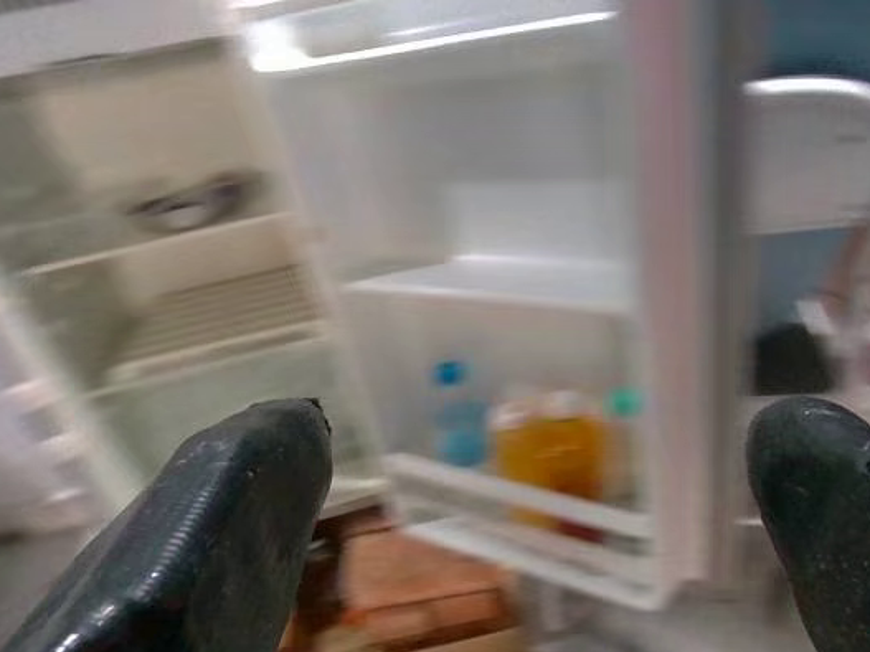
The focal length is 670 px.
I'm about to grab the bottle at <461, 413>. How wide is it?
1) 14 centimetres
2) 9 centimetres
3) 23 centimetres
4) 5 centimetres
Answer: 4
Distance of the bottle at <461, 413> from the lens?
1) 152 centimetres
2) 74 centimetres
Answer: 2
